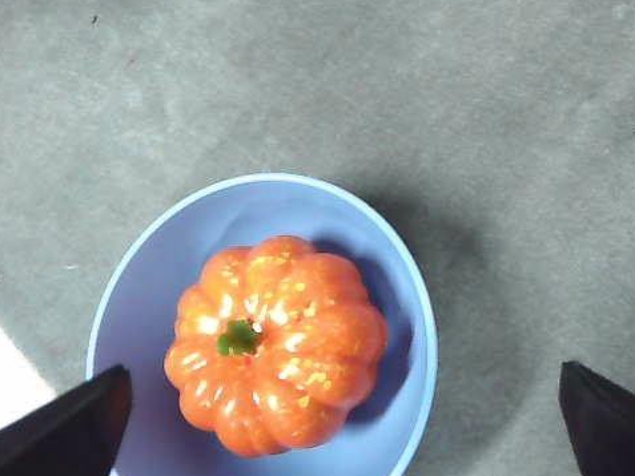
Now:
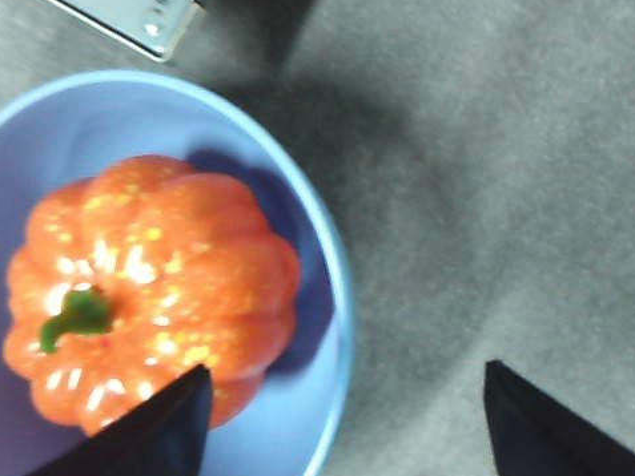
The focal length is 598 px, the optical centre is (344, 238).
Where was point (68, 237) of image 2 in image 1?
[236, 281]
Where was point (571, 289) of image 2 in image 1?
hidden
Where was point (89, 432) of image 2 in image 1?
[221, 433]
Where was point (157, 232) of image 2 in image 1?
[302, 286]
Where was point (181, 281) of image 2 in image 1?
[314, 322]
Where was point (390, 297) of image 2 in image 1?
[450, 371]
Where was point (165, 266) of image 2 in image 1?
[304, 311]
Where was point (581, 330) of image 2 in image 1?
hidden
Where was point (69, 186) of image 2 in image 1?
[237, 249]
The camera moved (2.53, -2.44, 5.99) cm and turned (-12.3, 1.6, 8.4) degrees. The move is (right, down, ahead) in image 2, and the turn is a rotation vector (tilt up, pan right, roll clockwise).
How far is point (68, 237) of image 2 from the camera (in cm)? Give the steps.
Match in image 1: (236, 281)
Lens distortion: small
Corrected for the turn = (236, 281) rotated by (12.3, -1.6, -8.4) degrees = (216, 169)
Parallax in x = 216 - 68 = 148 px
Pixels from centre = 216 - 344 = -128 px
Depth = (focal length × move right - pixels from centre × move ahead) / parallax = (598 × 2.53 - (-128) × 5.99) / 148 = (1512.94 - (-766.72)) / 148 = 2279.66 / 148 = 15.4 cm
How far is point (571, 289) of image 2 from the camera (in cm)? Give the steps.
Match in image 1: hidden, so can't triangulate
Depth by eye ≈ 17.7 cm
